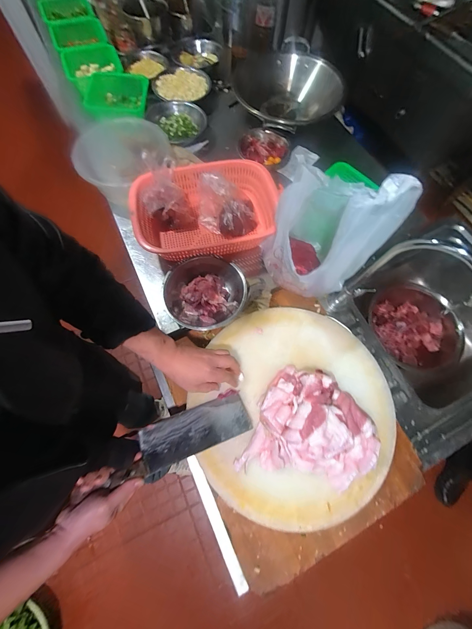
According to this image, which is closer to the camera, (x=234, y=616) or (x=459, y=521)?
(x=234, y=616)

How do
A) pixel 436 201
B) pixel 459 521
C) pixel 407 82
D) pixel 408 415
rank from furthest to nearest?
pixel 436 201 > pixel 407 82 > pixel 459 521 > pixel 408 415

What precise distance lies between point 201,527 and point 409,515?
3.202ft

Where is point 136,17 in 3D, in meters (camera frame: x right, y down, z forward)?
(-0.353, -1.050, 0.916)

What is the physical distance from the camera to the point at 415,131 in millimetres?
1575

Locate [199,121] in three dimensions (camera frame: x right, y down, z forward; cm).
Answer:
(-11.6, -61.5, 82.5)

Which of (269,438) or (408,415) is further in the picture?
(408,415)

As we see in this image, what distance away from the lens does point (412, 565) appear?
1.16 m

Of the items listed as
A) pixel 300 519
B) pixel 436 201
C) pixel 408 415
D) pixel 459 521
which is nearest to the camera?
pixel 300 519

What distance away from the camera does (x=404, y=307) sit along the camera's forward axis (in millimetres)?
811

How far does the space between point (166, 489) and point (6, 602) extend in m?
1.03

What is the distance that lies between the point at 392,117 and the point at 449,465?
1.92m

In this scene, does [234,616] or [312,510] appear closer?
[312,510]

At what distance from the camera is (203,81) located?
88.7cm

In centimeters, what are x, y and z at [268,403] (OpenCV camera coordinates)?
(6.2, 17.0, 49.5)

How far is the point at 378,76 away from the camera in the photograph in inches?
57.72

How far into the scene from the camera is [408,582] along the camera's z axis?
1.14 meters

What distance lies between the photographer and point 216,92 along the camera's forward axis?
3.070 feet

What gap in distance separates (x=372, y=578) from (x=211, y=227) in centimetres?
158.1

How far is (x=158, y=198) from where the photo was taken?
636 mm

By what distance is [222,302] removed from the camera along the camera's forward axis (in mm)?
605

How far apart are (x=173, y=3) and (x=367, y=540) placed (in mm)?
2394

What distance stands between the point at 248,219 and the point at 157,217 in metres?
0.23
